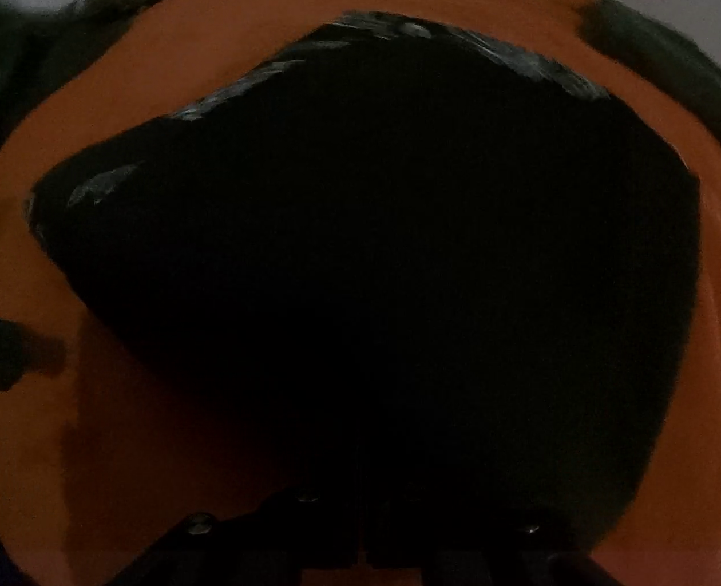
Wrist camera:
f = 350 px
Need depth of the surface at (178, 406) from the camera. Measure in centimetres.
about 12.1 centimetres
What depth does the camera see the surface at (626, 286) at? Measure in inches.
about 5.0 inches
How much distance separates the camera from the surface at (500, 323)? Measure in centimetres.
about 12.1 centimetres
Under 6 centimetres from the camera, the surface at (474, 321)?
no
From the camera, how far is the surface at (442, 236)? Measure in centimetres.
about 13.1 centimetres
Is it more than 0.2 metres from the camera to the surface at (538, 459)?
no
